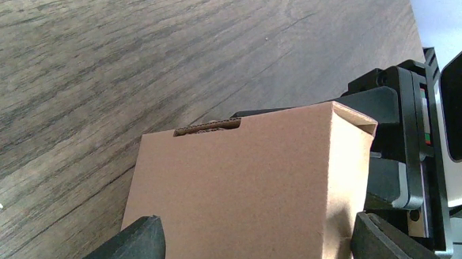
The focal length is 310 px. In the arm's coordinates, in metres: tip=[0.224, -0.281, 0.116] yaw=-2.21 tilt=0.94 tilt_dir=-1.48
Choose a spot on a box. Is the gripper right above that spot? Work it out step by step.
Box: pixel (257, 197)
Going straight down, the gripper lands at: (256, 233)
Gap right in the image ≈ 0.005 m
Gap up in the image ≈ 0.010 m
Image right, in the arm's axes = (cos(yaw), sin(yaw)) = (cos(-2.21), sin(-2.21)) = (-0.597, -0.803)
Image up, in the arm's axes = (-sin(yaw), cos(yaw)) = (0.803, -0.597)
Move = gap right * image right + gap up * image up = 0.005 * (-0.597, -0.803) + 0.010 * (0.803, -0.597) = (0.005, -0.010) m
Goal = tip + move = (0.224, -0.281) + (0.005, -0.010) = (0.229, -0.291) m
Distance to move = sqrt(0.005^2 + (-0.010)^2) = 0.011 m
Lined up (within 0.02 m)? 0.011 < 0.02, so yes
